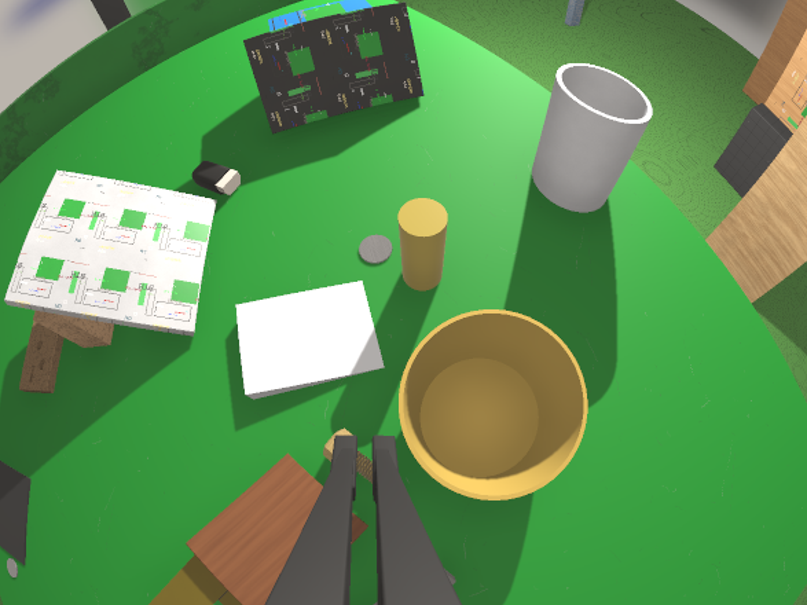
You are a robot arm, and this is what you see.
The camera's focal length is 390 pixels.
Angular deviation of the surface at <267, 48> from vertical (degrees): 26°
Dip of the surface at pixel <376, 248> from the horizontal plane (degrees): 0°
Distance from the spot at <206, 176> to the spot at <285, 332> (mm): 182 mm
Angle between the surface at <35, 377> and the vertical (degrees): 89°
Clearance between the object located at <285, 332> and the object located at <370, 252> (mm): 16 mm
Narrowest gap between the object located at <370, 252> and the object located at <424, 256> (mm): 14 mm
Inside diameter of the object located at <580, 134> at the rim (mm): 69 mm
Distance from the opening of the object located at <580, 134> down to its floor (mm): 99 mm
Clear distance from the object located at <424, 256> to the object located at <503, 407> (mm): 46 mm
